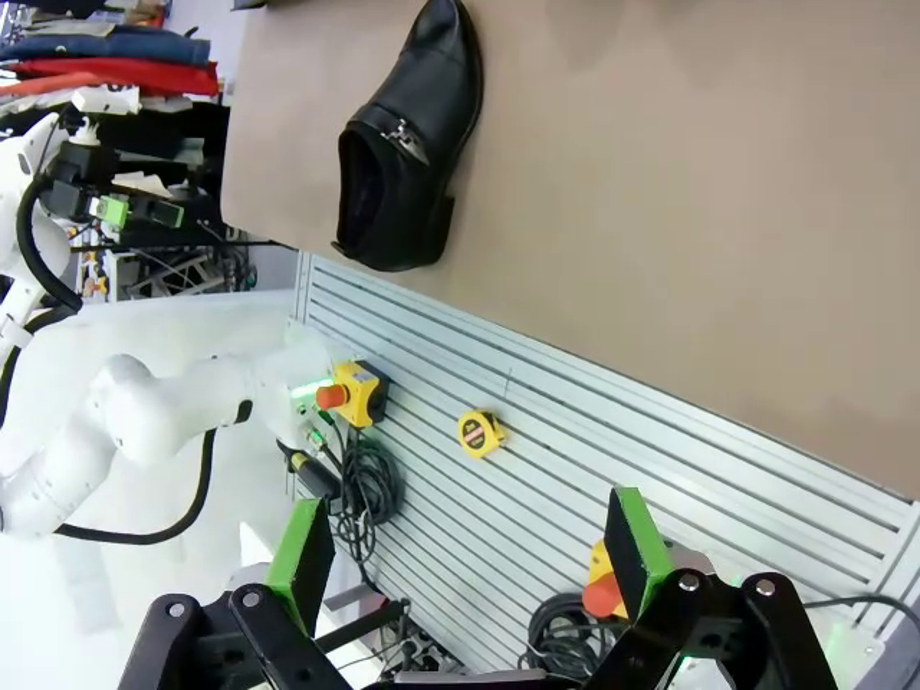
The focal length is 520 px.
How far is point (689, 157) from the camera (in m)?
0.32
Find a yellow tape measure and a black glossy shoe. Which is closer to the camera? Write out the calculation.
Yellow tape measure: at (480, 434), depth: about 65.8 cm
Black glossy shoe: at (400, 144), depth: about 41.6 cm
Compare the depths: 41.6 < 65.8
Closer to the camera: black glossy shoe
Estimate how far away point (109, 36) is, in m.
1.12
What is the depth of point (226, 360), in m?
0.79
